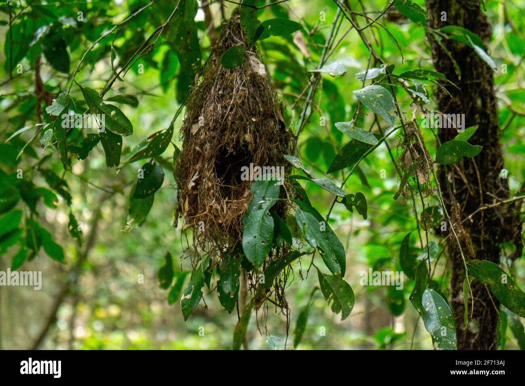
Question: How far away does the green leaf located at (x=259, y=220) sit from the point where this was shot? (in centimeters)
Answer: 80.5 cm.

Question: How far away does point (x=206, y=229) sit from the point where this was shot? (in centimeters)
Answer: 88.3 cm.

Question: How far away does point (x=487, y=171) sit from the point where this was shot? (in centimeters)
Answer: 111.3 cm.

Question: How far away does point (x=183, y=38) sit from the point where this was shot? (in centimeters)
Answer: 102.6 cm.

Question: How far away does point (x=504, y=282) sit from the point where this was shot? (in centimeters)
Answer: 86.7 cm.

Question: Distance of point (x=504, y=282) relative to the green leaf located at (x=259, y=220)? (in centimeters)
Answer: 32.2 cm.

